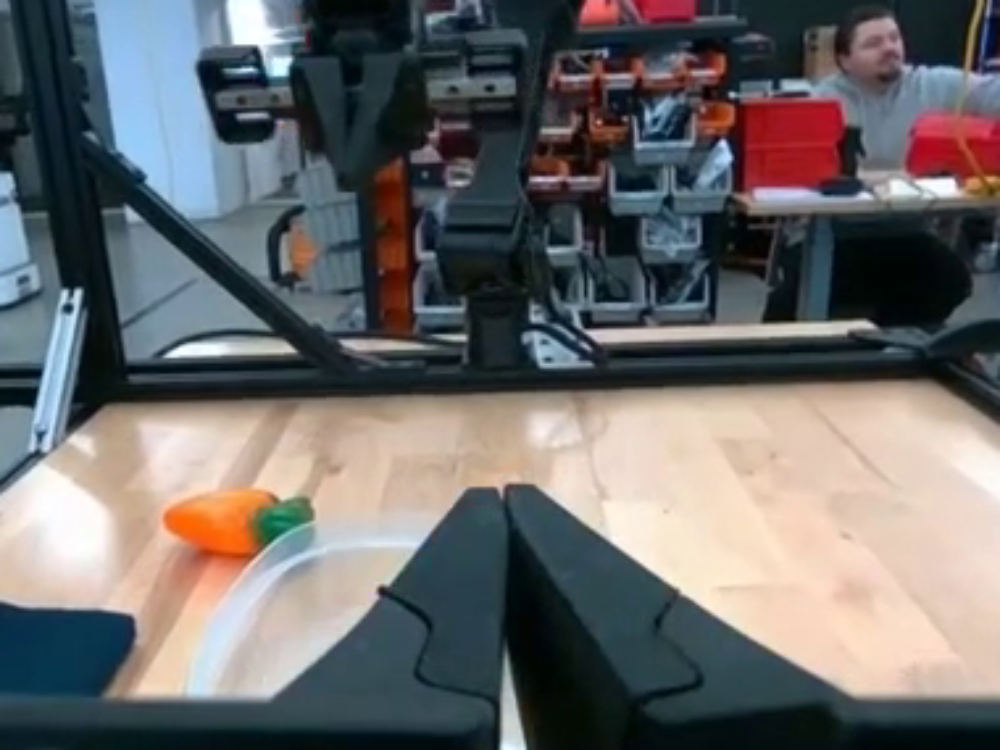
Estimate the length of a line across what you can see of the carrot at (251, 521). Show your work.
Actual size ≈ 9.3 cm
Opposite edges: (164, 521), (309, 521)
Apparent size = 309 - 164 = 145 px
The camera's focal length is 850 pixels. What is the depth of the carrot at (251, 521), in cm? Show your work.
Distance from the camera = focal length × actual size / apparent size = 850 × 9.3 / 145 = 54.5 cm
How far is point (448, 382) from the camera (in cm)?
79.0
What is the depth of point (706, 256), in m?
2.719
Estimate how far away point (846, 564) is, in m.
0.480
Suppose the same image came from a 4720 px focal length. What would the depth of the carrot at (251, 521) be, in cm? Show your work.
Distance from the camera = focal length × actual size / apparent size = 4720 × 9.3 / 145 = 302.7 cm
